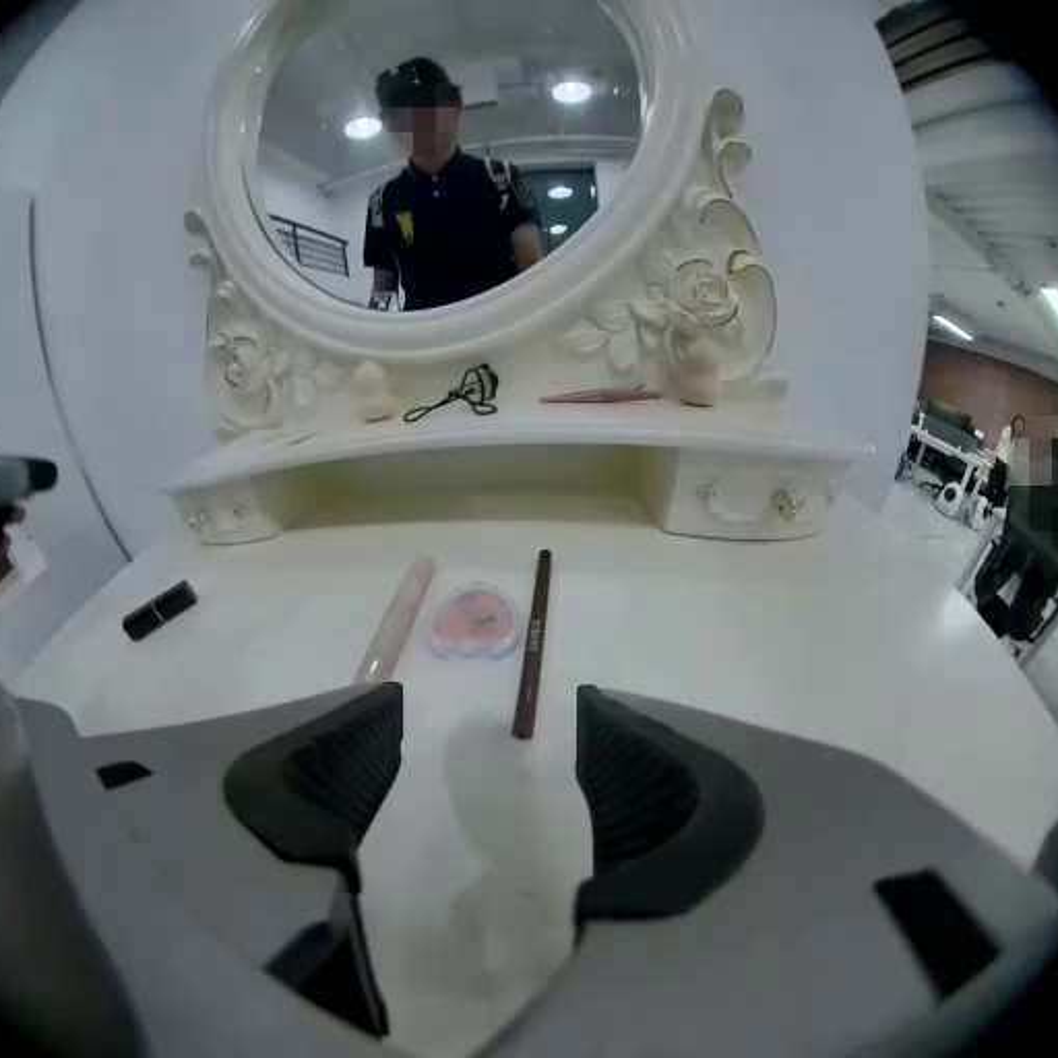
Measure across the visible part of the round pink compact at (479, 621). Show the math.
Physical size: about 4.9 cm
Edge pixels: (434, 619), (518, 623)
Apparent size = sqrt((518 - 434)^2 + (623 - 619)^2) = 84 px
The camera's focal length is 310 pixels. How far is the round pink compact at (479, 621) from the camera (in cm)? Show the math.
Depth = focal length * physical size / apparent size = 310 * 4.9 / 84 = 18.1 cm
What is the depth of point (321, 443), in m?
0.247
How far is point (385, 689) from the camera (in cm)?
9.3
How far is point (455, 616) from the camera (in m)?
0.180
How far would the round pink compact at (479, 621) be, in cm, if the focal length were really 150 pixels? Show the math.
Depth = focal length * physical size / apparent size = 150 * 4.9 / 84 = 8.8 cm
